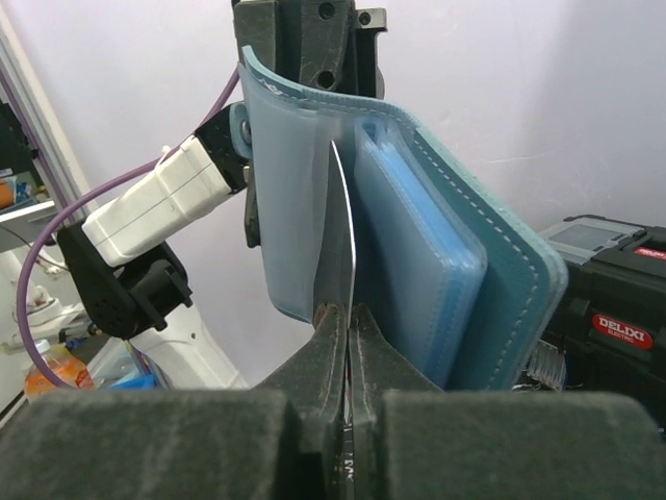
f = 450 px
| farther one between the spot at pixel (214, 161) and the spot at pixel (375, 139) | the spot at pixel (214, 161) |
| range to the spot at pixel (469, 360) | 10.1 cm |
| the spot at pixel (373, 64) compared to the spot at pixel (237, 110), nearer | the spot at pixel (373, 64) |
| the spot at pixel (657, 60) depth estimate | 68.1 cm |
| depth to the spot at pixel (602, 200) | 76.1 cm |
| 3D dist the spot at pixel (373, 64) to the spot at pixel (602, 200) | 68.3 cm |
